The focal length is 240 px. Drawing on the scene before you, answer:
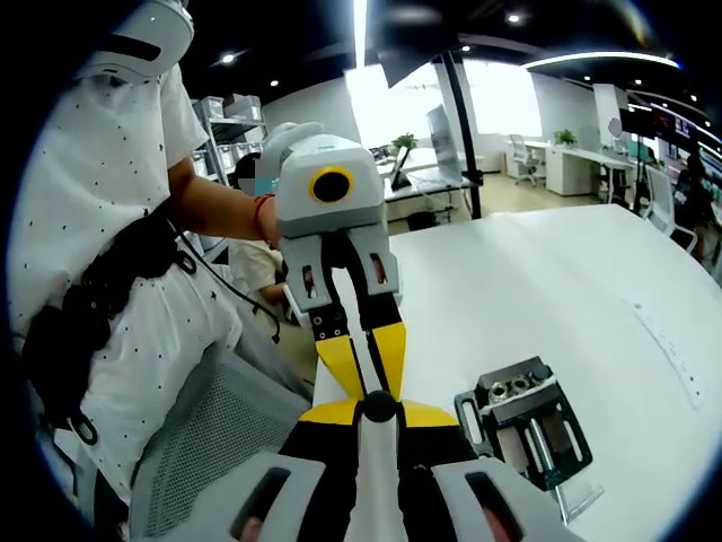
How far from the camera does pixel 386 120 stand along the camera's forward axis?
11.201 ft

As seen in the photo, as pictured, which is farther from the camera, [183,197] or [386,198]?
[386,198]

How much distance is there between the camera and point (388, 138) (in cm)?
360.4

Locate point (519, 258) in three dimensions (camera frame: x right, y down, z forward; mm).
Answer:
(324, -60, 453)

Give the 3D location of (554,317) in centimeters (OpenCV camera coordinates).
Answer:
(29.5, 5.2, 30.3)

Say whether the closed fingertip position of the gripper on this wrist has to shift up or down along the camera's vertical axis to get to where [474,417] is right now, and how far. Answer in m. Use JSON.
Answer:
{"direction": "down", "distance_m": 0.091}

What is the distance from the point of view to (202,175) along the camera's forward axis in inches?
54.52

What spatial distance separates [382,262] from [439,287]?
0.301 meters

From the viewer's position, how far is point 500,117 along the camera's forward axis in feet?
10.185

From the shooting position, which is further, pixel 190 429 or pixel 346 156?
pixel 190 429

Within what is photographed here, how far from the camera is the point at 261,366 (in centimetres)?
30.6

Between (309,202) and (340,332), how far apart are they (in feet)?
0.280

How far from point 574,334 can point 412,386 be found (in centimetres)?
26.5

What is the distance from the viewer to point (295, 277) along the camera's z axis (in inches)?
6.19

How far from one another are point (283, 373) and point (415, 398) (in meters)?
0.222

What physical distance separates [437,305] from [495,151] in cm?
456.9

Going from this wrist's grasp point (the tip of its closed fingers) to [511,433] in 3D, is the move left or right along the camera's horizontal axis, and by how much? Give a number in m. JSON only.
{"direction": "right", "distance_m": 0.138}

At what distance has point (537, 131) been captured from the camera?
3052 millimetres

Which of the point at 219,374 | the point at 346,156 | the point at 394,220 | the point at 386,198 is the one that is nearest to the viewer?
the point at 346,156

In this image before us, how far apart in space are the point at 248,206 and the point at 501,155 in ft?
15.700

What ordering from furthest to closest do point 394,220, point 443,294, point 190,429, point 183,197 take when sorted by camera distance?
point 394,220 > point 443,294 > point 183,197 > point 190,429

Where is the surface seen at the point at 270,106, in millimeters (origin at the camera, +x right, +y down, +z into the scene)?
(-1856, -3268, 3182)

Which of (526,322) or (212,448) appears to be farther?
(526,322)

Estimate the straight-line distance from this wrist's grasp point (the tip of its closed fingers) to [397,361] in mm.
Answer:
22

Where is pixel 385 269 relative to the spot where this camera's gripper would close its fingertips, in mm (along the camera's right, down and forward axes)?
(5, -73, 41)

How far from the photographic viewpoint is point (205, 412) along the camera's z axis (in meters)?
0.188

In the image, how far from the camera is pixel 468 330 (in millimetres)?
341
